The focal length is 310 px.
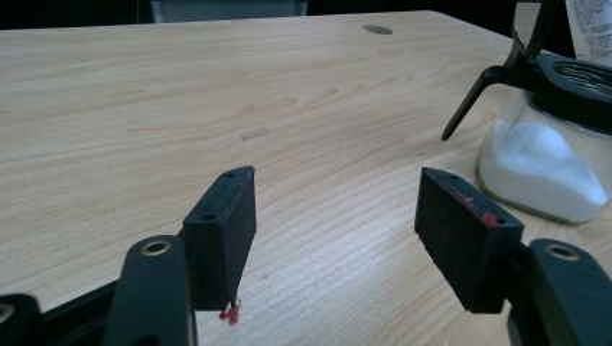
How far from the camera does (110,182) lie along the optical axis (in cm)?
18.2

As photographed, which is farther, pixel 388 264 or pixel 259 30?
pixel 259 30

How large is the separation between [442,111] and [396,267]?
7.93 inches

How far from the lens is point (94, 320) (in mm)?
61

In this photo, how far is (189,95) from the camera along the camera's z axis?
268mm

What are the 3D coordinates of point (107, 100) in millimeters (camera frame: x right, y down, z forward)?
(-157, -58, 247)

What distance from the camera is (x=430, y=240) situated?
0.093 meters

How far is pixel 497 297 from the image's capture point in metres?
0.072

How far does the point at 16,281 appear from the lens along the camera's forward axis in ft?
0.434

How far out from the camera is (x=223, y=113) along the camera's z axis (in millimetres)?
253

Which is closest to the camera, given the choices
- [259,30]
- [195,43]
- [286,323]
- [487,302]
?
[487,302]

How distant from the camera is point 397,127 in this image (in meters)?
0.271

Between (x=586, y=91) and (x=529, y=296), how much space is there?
157 mm

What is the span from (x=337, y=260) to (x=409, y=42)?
1.367ft

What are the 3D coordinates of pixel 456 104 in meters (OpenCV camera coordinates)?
(0.158, -0.071, 0.324)

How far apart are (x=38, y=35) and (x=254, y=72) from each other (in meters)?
0.228

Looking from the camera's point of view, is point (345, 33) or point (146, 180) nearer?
point (146, 180)
